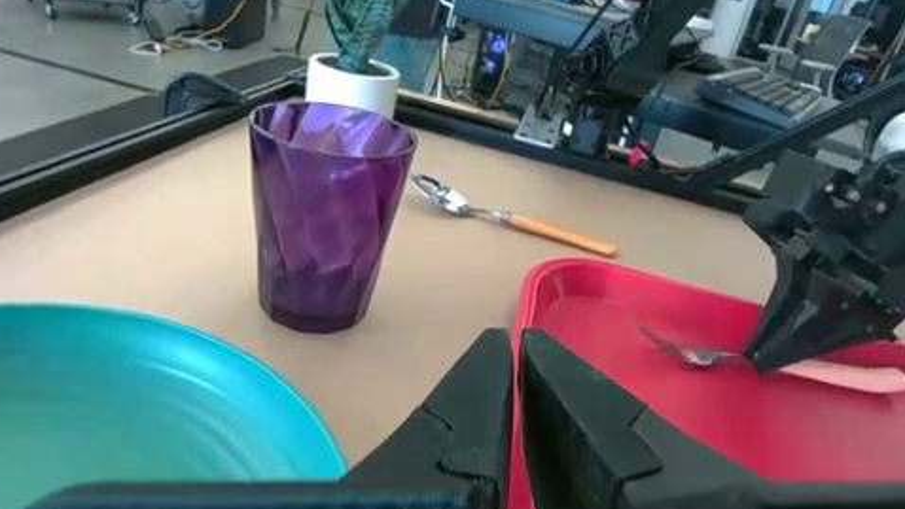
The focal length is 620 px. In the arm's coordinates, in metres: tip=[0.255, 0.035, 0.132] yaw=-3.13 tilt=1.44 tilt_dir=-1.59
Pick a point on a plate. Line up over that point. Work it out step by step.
Plate: at (19, 402)
Where the gripper would land: below the picture
Error right in the picture: about -0.173 m
Error up in the picture: about 0.113 m
Picture right, in the arm's axes = (cos(yaw), sin(yaw)) = (cos(-3.13), sin(-3.13)) = (-1.000, -0.012)
Picture up, in the arm's axes = (-sin(yaw), cos(yaw)) = (0.012, -1.000)
Move = error right * picture right + error up * picture up = -0.173 * (-1.000, -0.012) + 0.113 * (0.012, -1.000) = (0.174, -0.111) m
New position = tip + move = (0.255, 0.035) + (0.174, -0.111) = (0.429, -0.076) m
Length of the move = sqrt(0.174^2 + (-0.111)^2) = 0.206 m
Lined up to begin with (within 0.02 m)? 0.206 >= 0.02, so no
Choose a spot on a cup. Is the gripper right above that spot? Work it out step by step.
Cup: at (334, 207)
Where the gripper would land: below the picture
Error right in the picture: about -0.063 m
Error up in the picture: about 0.215 m
Picture right, in the arm's axes = (cos(yaw), sin(yaw)) = (cos(-3.13), sin(-3.13)) = (-1.000, -0.012)
Picture up, in the arm's axes = (-sin(yaw), cos(yaw)) = (0.012, -1.000)
Move = error right * picture right + error up * picture up = -0.063 * (-1.000, -0.012) + 0.215 * (0.012, -1.000) = (0.066, -0.214) m
New position = tip + move = (0.255, 0.035) + (0.066, -0.214) = (0.321, -0.179) m
Length of the move = sqrt(0.066^2 + (-0.214)^2) = 0.224 m
Lined up (within 0.02 m)? 0.224 >= 0.02, so no
